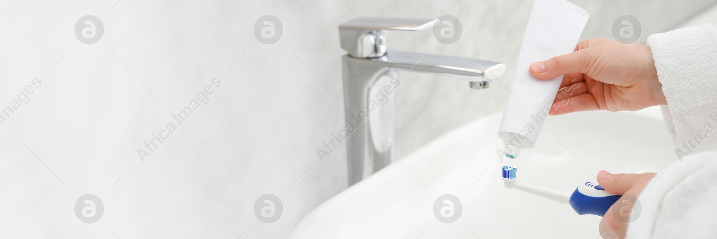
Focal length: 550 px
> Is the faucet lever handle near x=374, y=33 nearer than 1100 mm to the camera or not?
Yes.
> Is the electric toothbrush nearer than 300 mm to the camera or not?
No.
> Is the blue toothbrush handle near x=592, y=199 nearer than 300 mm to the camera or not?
No.
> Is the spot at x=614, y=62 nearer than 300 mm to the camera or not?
No.
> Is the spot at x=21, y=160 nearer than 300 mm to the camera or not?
No.
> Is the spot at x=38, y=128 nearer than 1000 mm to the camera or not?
Yes.
